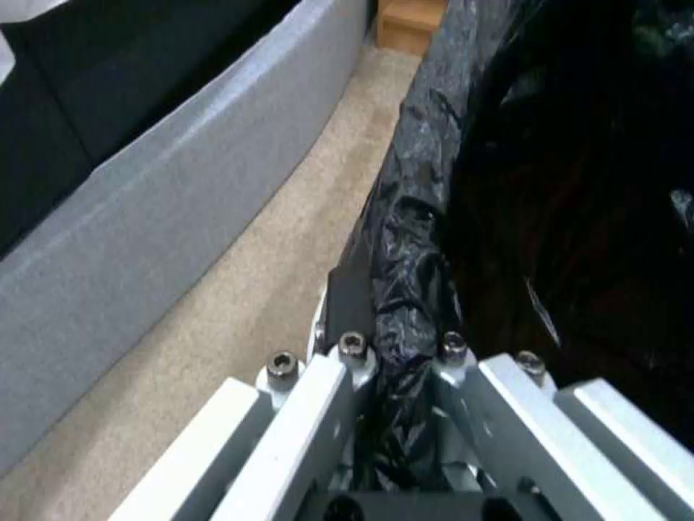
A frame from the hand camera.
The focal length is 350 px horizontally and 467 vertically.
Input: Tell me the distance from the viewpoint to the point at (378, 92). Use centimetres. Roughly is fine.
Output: around 80 cm
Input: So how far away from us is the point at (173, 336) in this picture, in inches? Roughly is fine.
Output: around 20 in
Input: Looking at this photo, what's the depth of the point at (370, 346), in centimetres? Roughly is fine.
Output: around 10 cm
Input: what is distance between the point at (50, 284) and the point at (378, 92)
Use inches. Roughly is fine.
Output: around 26 in
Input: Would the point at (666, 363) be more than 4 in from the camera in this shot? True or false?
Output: true
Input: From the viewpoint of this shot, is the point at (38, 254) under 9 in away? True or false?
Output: false
